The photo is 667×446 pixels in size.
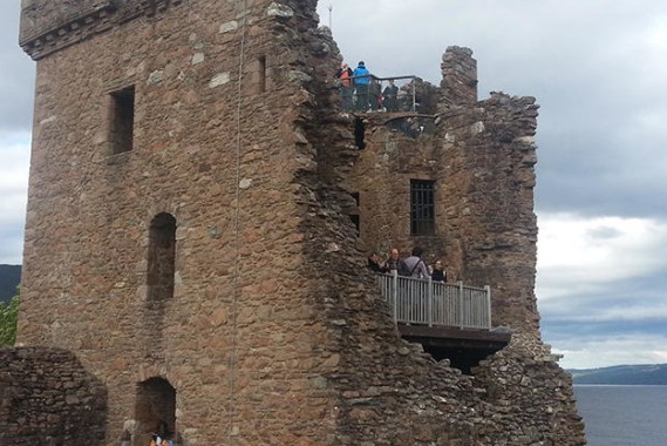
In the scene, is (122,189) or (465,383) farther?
(122,189)

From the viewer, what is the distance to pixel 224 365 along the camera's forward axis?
12.9 meters

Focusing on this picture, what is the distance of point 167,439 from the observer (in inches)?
573

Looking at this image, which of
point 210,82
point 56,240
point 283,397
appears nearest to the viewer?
point 283,397

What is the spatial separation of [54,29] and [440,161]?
877 centimetres

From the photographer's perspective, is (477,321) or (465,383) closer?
(465,383)

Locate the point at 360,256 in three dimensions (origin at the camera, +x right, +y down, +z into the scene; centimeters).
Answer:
(40, 50, 1255)

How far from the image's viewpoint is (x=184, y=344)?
1370cm

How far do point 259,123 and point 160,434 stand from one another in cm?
569

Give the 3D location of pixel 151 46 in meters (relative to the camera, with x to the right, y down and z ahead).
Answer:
(-3.33, -3.23, 15.56)

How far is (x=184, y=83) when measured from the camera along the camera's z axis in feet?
48.2

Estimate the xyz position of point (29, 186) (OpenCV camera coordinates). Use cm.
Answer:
(-636, -77, 1790)

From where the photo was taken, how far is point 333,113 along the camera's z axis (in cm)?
1350

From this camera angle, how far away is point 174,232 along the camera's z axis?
15.1 metres

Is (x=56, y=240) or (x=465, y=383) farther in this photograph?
(x=56, y=240)

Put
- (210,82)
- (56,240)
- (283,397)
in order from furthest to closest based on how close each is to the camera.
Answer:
1. (56,240)
2. (210,82)
3. (283,397)

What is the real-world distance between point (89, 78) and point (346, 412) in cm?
915

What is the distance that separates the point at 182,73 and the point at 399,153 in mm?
6454

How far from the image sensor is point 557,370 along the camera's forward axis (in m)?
16.0

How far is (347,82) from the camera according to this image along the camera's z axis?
66.2 ft

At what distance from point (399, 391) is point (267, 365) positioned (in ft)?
6.32

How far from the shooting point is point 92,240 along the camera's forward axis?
16.1 meters

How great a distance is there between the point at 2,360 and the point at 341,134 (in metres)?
6.76
